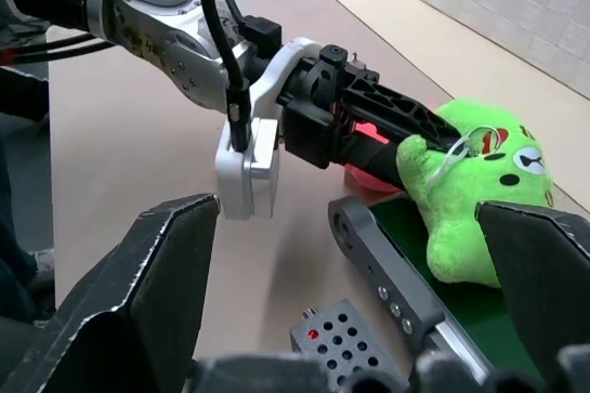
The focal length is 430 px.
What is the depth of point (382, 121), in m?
0.249
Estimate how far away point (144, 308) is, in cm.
6.1
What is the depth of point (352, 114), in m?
0.255
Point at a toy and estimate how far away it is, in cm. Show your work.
Location: (508, 171)
Endpoints: (420, 210), (547, 170)
Apparent size = sqrt((547 - 420)^2 + (210 - 170)^2) = 133 px
Real size ≈ 7.1 cm
Distance = focal length * real size / apparent size = 430 * 7.1 / 133 = 23.0 cm
